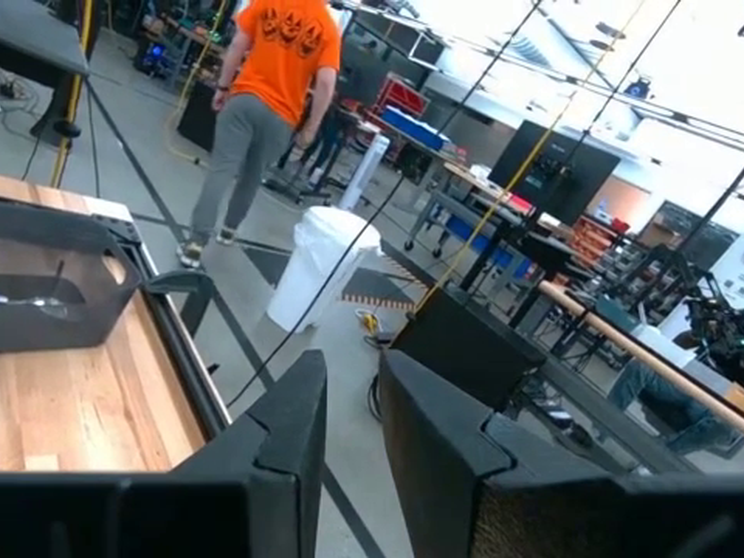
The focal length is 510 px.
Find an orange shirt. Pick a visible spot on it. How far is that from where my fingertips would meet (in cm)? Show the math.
Where the fingertips would meet: pixel (359, 368), depth ≈ 10.9 cm
Orange shirt: pixel (289, 25), depth ≈ 225.7 cm
Forward = object depth − fingertip depth = 225.7 − 10.9 = 214.8 cm
Right of the fingertips ≈ -10.6 cm
Down from the fingertips ≈ -117.6 cm
Distance = √(forward² + right² + down²) = √(214.8² + (-10.6)² + (-117.6)²) = 245.1 cm
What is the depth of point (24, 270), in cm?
54.9
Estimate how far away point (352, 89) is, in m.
4.46
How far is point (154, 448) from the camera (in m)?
0.44
